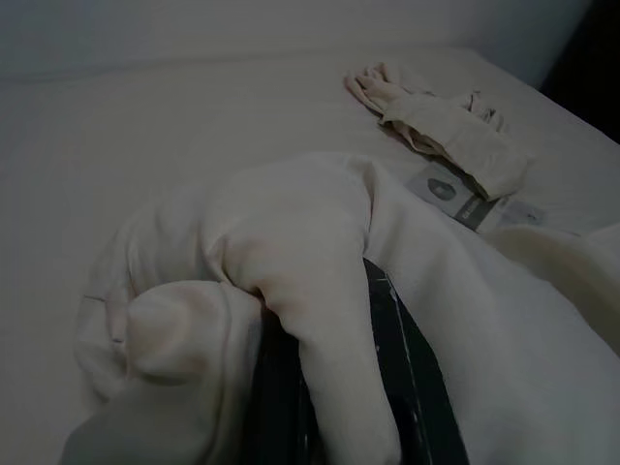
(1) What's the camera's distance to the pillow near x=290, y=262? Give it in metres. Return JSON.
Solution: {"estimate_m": 0.08}
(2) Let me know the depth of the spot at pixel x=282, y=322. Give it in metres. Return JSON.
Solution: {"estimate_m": 0.07}
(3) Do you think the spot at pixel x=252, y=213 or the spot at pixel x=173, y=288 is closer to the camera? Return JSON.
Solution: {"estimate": "spot at pixel x=173, y=288"}
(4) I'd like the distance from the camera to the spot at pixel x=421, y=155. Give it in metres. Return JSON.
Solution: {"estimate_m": 0.72}
